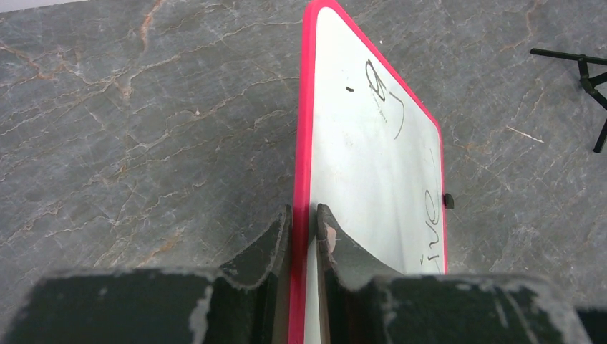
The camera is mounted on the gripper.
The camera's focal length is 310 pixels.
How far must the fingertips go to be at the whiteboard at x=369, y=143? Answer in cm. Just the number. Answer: 7.8
